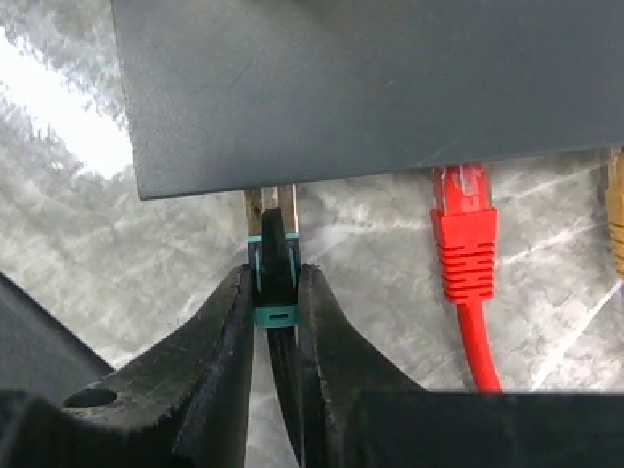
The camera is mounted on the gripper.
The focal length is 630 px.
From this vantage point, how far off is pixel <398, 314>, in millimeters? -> I'd estimate 164 millimeters.
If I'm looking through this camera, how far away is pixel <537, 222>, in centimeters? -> About 16.2 centimeters from the camera.
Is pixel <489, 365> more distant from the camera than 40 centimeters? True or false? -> False
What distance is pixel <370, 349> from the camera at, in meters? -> Close to 0.097 meters.
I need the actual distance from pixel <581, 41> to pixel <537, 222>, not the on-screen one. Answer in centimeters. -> Around 5.1 centimeters, point to point.
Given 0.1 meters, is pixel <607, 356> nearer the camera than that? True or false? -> False
